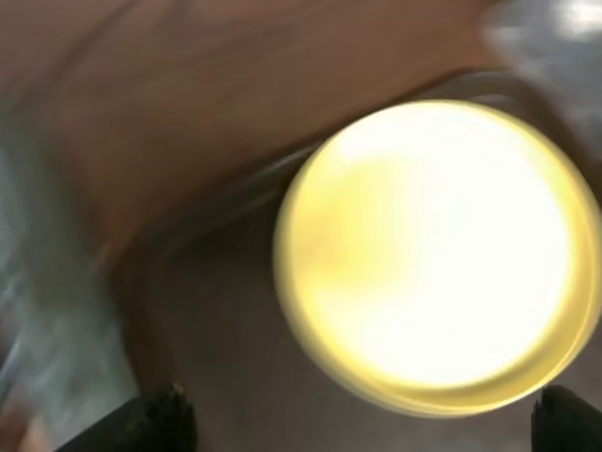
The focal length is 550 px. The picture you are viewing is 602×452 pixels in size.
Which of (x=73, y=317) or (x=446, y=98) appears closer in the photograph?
(x=73, y=317)

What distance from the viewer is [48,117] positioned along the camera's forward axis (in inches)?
14.93

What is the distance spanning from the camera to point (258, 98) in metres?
0.376

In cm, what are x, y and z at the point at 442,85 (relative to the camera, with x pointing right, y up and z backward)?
(9.6, 9.5, -36.0)

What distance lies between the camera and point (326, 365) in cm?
31.2

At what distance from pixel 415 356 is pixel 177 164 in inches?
7.53

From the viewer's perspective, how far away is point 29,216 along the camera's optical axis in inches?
11.18

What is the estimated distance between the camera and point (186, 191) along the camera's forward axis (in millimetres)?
356

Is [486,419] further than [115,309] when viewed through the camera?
No

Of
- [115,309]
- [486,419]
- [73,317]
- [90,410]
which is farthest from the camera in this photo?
[115,309]

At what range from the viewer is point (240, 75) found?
382 mm

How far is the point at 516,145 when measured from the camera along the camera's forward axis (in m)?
0.343

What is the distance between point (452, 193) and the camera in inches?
13.20

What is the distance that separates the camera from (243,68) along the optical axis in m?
0.384

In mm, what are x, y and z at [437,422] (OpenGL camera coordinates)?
(76, -109, -298)

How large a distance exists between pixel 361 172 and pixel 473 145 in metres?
0.075

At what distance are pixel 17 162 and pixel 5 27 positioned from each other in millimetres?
155

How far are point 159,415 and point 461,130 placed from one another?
0.986 ft

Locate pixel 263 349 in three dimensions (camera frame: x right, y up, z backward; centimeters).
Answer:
(-2.0, -7.0, -31.7)

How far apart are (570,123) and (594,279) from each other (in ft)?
0.338

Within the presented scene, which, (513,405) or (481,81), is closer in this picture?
(513,405)

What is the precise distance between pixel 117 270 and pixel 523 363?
0.796ft

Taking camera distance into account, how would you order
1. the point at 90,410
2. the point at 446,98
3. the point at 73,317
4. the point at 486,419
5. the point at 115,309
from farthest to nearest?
the point at 446,98 → the point at 115,309 → the point at 486,419 → the point at 73,317 → the point at 90,410
